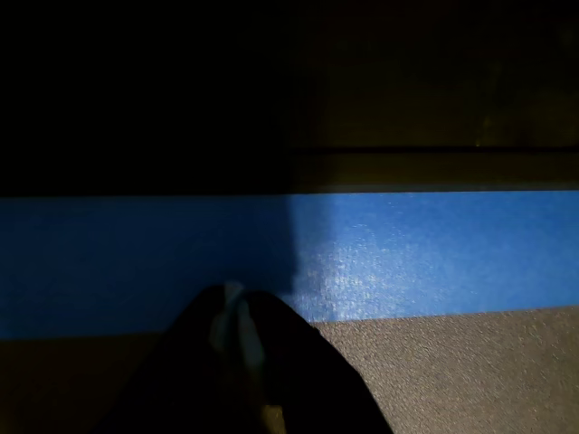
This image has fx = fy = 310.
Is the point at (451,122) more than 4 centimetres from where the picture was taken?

Yep.

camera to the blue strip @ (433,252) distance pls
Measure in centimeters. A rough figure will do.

Roughly 12 centimetres.

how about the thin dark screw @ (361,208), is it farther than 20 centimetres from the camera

No thin dark screw in view, so I can't say.

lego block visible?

Nope.

